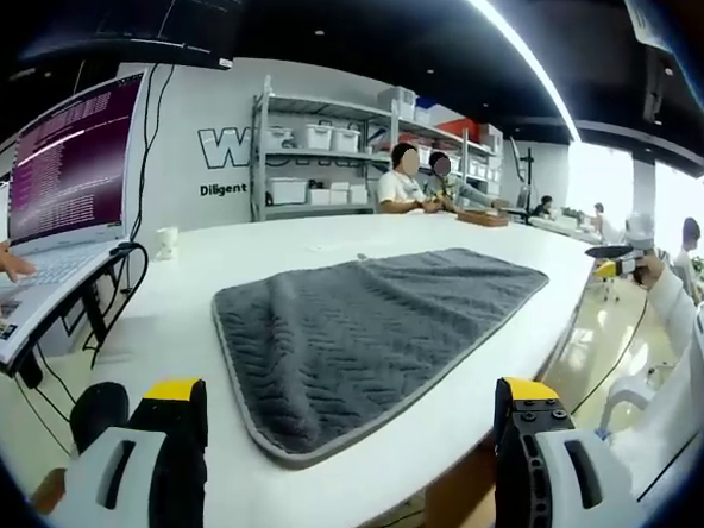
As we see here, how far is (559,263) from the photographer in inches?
26.27

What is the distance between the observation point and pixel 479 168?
3920 mm

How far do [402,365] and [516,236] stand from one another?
1.21 meters

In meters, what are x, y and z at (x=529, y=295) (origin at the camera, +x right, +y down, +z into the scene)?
(0.361, 0.060, 0.416)

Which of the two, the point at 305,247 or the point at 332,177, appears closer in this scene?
the point at 305,247

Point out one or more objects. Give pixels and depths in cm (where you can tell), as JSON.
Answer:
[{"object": "laptop", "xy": [57, 213]}, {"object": "grey towel", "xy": [366, 326], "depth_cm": 31.1}, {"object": "white table", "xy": [188, 332], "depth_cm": 27.8}]

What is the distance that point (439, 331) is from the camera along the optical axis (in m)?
0.30

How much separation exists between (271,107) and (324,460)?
2880 millimetres

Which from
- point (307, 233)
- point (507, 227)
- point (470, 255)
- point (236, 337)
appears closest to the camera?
point (236, 337)

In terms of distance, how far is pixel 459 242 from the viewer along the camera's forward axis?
0.86 meters

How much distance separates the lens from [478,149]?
388.8 cm

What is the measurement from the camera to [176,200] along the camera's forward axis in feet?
6.90

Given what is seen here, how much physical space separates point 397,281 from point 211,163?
2.62 metres

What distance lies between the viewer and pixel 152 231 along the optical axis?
2001mm

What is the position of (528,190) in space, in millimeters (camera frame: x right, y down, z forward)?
(1663, -702, 1879)

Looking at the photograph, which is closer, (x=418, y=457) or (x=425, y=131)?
(x=418, y=457)

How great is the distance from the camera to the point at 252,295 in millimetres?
374

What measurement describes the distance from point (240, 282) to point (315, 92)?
122.07 inches
